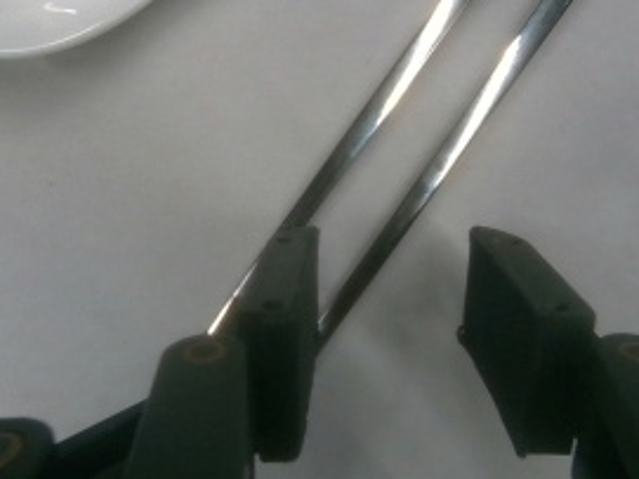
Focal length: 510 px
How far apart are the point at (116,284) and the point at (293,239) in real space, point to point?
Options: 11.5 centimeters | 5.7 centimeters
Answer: 5.7 centimeters
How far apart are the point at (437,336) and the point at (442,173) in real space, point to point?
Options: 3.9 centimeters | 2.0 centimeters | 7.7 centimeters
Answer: 3.9 centimeters
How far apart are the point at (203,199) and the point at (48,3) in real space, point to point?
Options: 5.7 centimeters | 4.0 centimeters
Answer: 5.7 centimeters
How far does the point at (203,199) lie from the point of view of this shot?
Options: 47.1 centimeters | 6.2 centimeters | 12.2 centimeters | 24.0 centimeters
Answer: 12.2 centimeters
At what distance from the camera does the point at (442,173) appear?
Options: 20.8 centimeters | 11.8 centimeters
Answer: 11.8 centimeters
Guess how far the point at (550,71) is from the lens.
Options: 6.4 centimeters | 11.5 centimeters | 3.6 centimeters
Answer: 11.5 centimeters
